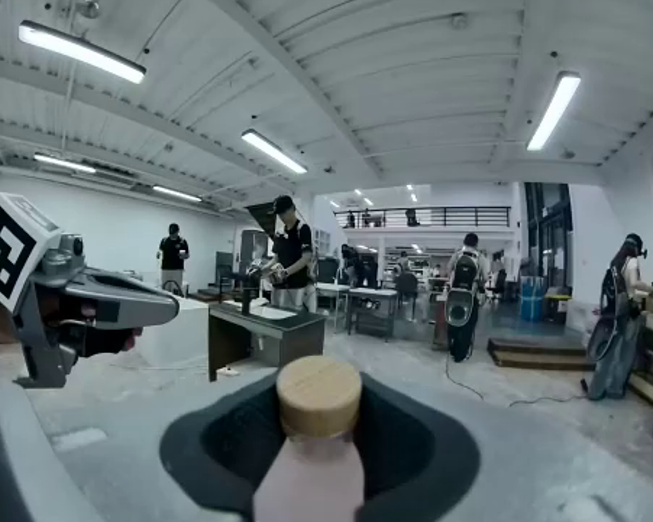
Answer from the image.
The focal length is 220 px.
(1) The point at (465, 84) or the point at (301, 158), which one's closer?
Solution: point at (465, 84)
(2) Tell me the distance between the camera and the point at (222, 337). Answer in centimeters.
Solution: 165
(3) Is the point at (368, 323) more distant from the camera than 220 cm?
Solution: Yes.
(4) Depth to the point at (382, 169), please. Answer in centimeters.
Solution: 368
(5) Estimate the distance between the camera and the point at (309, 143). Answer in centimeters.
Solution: 297
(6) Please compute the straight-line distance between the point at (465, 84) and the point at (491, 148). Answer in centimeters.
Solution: 136
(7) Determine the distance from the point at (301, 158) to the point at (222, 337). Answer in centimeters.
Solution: 299
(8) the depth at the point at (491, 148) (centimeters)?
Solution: 248
